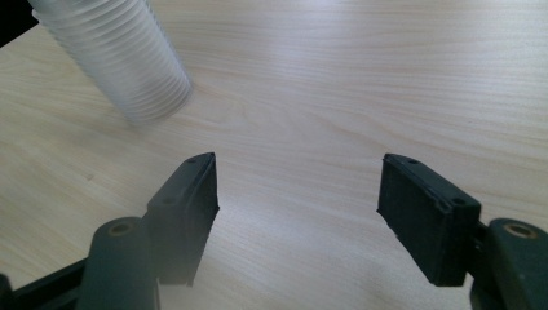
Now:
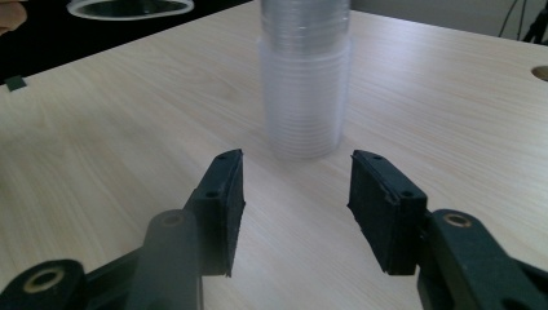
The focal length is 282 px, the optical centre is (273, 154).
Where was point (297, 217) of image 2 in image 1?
[150, 175]
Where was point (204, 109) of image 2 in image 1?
[66, 102]
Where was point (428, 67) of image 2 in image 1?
out of view
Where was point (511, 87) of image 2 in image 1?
out of view
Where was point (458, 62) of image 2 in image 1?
out of view
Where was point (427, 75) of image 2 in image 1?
out of view
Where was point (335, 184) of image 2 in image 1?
[186, 132]
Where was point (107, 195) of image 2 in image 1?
out of view
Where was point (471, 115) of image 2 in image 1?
[315, 28]
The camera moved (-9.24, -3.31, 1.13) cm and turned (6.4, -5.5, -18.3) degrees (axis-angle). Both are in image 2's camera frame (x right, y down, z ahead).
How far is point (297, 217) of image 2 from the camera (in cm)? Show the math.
Same point in image 1: (150, 175)
Lens distortion: small
Without the rotation = (150, 175) rotated by (-6.4, 5.5, 18.3) degrees = (175, 171)
Disparity in x = 175 - 297 = -122 px
Pixels from centre = 175 - 273 = -98 px
Depth = (focal length × move right - pixels from centre × move ahead) / disparity = (282 × (-9.24) - (-98) × 1.13) / (-122) = (-2605.68 - (-110.74)) / (-122) = -2494.94 / (-122) = 20.5 cm
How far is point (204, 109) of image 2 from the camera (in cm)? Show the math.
Same point in image 1: (66, 102)
Lens distortion: small
Without the rotation = (66, 102) rotated by (-6.4, 5.5, 18.3) degrees = (128, 83)
Disparity in x = 128 - 204 = -76 px
Pixels from centre = 128 - 273 = -145 px
Depth = (focal length × move right - pixels from centre × move ahead) / disparity = (282 × (-9.24) - (-145) × 1.13) / (-76) = (-2605.68 - (-163.85)) / (-76) = -2441.83 / (-76) = 32.1 cm
